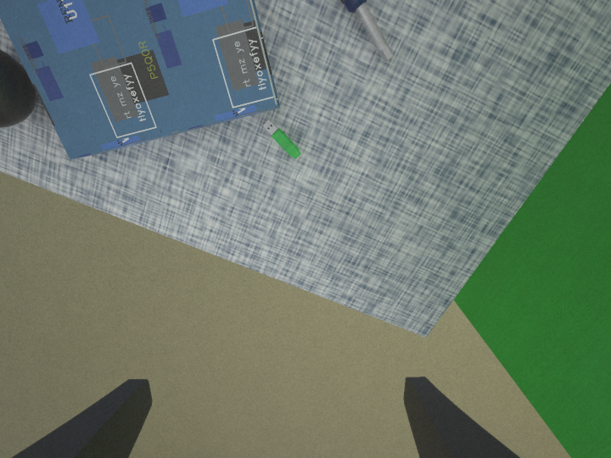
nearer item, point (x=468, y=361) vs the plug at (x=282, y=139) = plug at (x=282, y=139)
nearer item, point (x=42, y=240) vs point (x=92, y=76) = point (x=92, y=76)
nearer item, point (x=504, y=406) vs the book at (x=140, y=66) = book at (x=140, y=66)
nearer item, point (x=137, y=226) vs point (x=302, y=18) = point (x=302, y=18)
